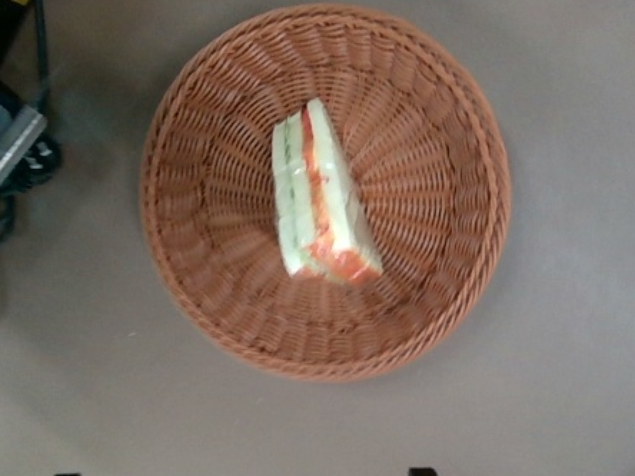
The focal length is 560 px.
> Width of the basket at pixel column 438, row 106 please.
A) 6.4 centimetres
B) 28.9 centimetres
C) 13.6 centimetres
B
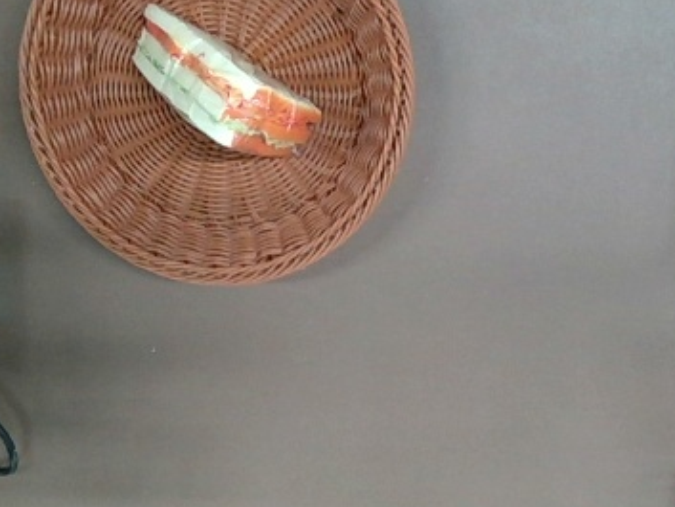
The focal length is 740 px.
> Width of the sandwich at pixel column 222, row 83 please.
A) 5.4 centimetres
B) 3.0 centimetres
A
